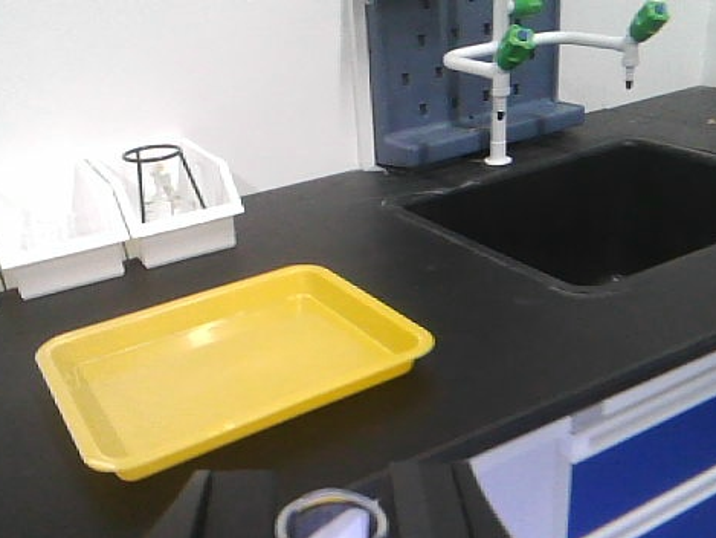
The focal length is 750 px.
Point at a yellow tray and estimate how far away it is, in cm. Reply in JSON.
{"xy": [156, 385], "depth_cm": 74.0}
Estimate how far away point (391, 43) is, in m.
1.26
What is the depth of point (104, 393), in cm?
73.8
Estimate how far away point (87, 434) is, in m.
0.62
